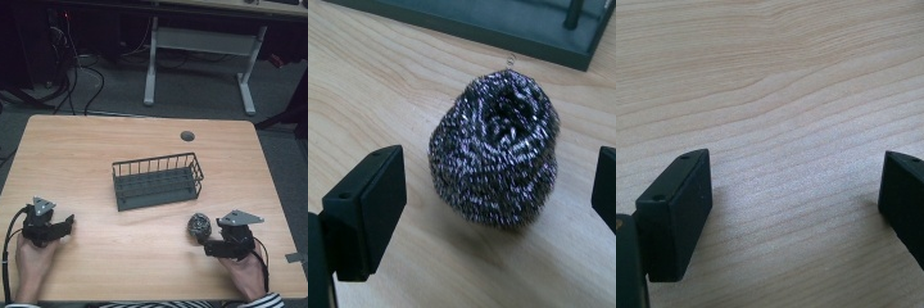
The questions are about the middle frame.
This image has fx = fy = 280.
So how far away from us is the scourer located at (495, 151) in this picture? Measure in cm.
Its depth is about 10.2 cm.
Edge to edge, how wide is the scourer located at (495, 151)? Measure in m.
Something like 0.053 m.
